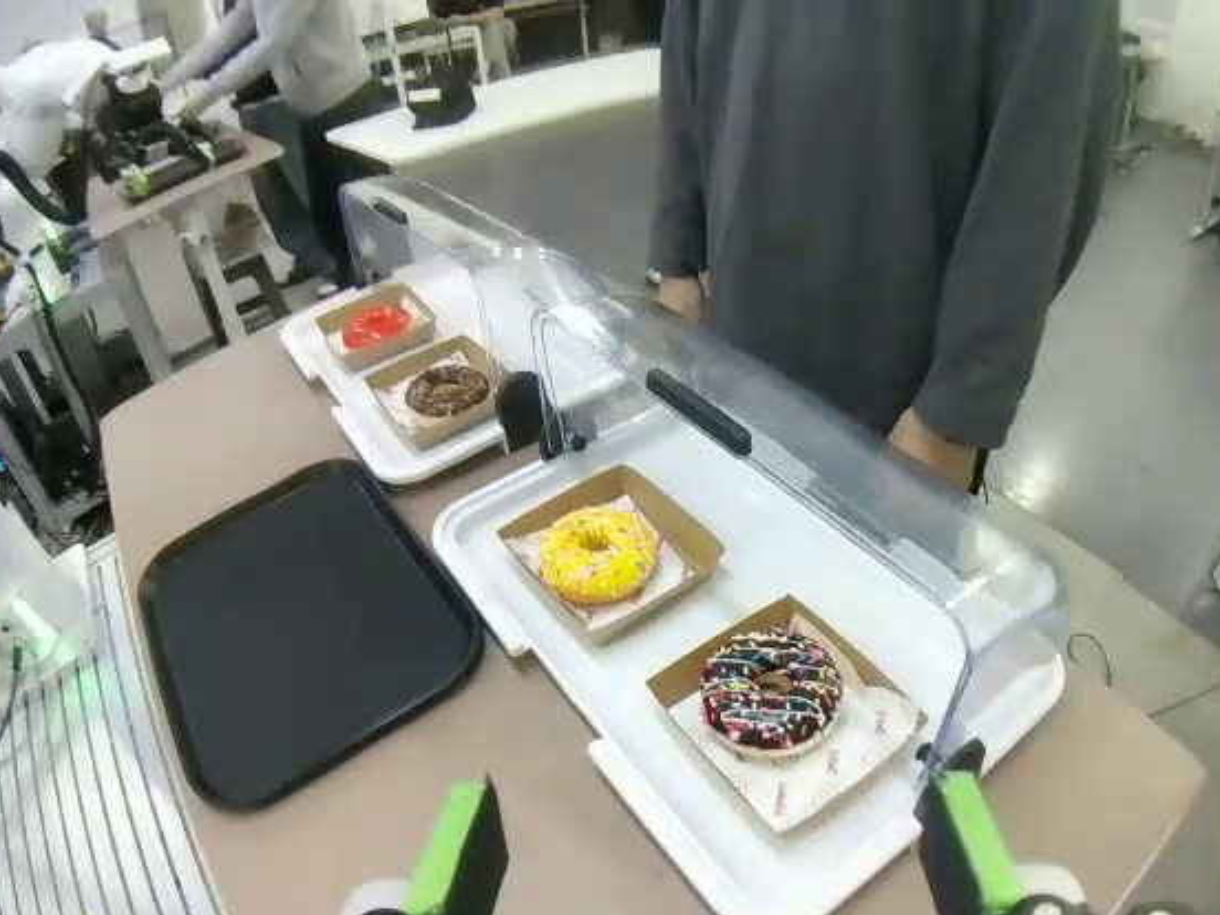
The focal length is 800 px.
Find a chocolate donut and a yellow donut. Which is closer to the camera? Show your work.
Chocolate donut: pixel (772, 686), depth ≈ 50.9 cm
Yellow donut: pixel (600, 551), depth ≈ 62.6 cm
Compare the depths: 50.9 < 62.6
Answer: chocolate donut
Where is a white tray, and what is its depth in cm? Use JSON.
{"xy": [772, 885], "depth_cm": 44.0}
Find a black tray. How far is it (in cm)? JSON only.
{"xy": [306, 624], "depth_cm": 61.9}
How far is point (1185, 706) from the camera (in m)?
1.367
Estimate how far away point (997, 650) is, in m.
0.374
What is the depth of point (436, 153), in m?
1.627
